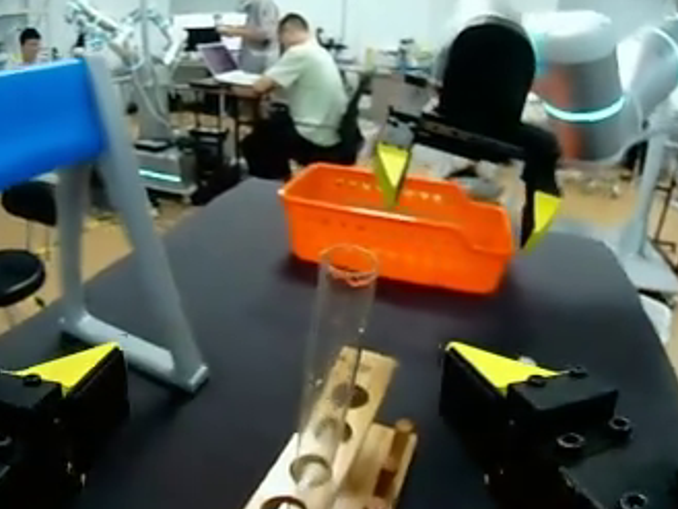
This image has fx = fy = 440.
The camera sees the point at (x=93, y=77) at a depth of 0.8 feet.
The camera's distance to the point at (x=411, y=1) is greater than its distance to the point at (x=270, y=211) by 12.4 feet.
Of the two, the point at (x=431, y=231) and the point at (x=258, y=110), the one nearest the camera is the point at (x=431, y=231).
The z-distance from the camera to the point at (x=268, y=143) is 8.0 feet.
